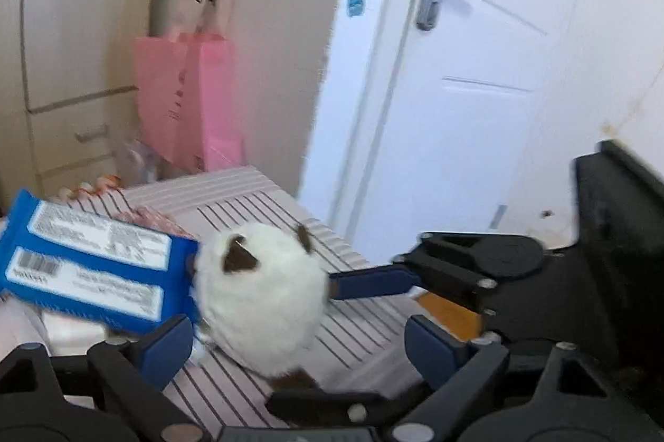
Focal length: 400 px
Q: Not the length, the width: how wide is the white plush animal seen at [262, 284]? Roughly is fine.
A: About 7 centimeters.
Q: Could you estimate how far the white plush animal seen at [262, 284] is from the camera? Roughly is fine.
A: About 20 centimeters.
